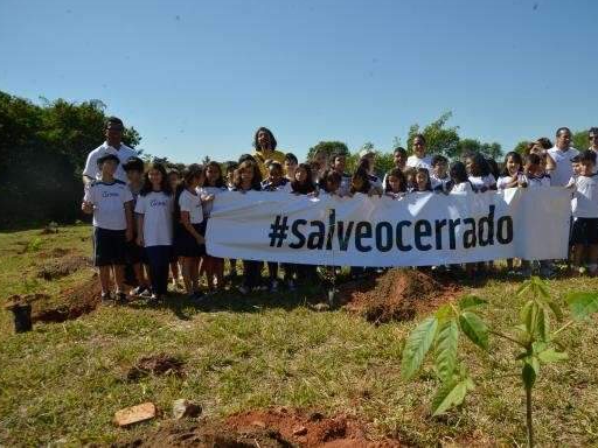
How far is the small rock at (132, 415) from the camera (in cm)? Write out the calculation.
Edges: (113, 420), (156, 408)
True span ≈ 30.3 cm
Span in pixels = √((156 − 113)² + (420 − 408)²) = 45 px
Focal length ≈ 510 px
Depth = focal length × true span / span in pixels = 510 × 30.3 / 45 = 343.4 cm
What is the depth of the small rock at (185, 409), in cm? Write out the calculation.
Edges: (172, 409), (202, 409)
True span ≈ 20.6 cm
Span in pixels = 202 − 172 = 30 px
Depth = focal length × true span / span in pixels = 510 × 20.6 / 30 = 350.2 cm
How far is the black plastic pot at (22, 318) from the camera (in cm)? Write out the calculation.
Edges: (21, 303), (21, 333)
True span ≈ 32.8 cm
Span in pixels = 333 − 303 = 30 px
Depth = focal length × true span / span in pixels = 510 × 32.8 / 30 = 557.6 cm
